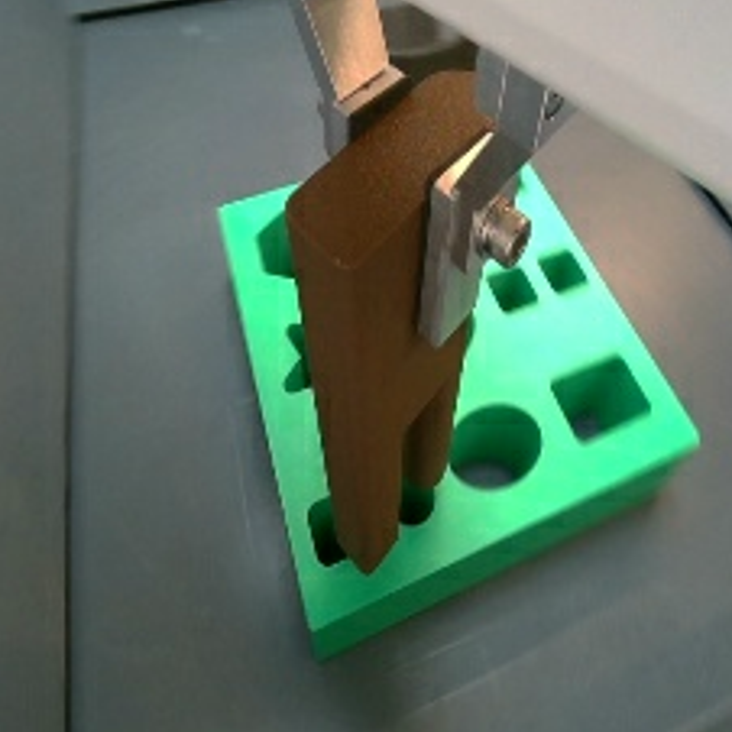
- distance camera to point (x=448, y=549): 252 mm
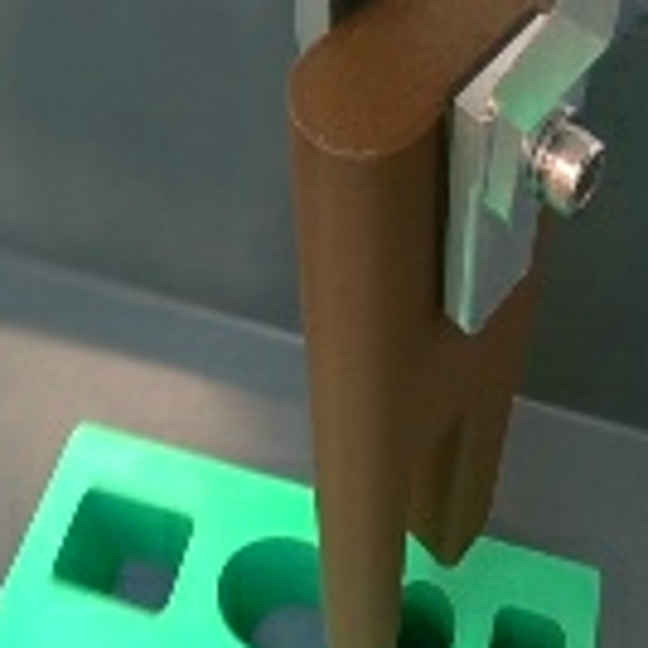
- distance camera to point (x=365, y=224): 120 mm
